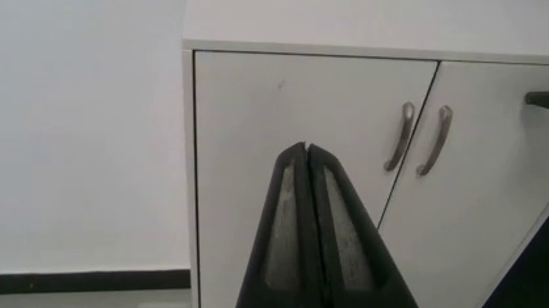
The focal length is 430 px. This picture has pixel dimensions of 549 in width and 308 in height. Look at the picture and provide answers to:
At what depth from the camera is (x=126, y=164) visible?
73.0 cm

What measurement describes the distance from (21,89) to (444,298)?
0.713 m

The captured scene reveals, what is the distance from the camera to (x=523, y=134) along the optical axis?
1.537 feet

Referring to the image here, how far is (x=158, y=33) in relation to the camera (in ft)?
1.988

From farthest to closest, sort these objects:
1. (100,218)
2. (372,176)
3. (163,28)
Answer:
1. (100,218)
2. (163,28)
3. (372,176)

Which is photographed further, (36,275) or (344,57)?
(36,275)

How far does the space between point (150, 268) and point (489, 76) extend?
74.1 cm

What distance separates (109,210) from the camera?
78.7 centimetres

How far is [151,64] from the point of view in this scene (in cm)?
63.0

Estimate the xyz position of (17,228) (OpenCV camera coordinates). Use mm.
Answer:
(-481, 140, 791)

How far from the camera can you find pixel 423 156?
467 millimetres

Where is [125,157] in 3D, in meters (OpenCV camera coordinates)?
(-0.251, 0.007, 0.722)

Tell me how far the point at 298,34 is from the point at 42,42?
0.404 meters

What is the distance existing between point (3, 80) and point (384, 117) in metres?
0.540

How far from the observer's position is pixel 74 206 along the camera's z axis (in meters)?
0.773

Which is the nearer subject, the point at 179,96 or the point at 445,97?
the point at 445,97

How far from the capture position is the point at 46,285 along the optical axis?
0.878 meters

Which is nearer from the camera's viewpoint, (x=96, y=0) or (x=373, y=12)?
(x=373, y=12)

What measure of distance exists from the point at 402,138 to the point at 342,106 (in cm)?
7.4

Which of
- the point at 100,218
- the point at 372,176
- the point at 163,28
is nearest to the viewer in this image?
the point at 372,176

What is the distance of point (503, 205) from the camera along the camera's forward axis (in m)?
0.537

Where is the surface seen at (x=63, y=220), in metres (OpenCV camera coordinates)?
(-0.393, 0.125, 0.790)

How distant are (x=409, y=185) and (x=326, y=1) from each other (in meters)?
0.222
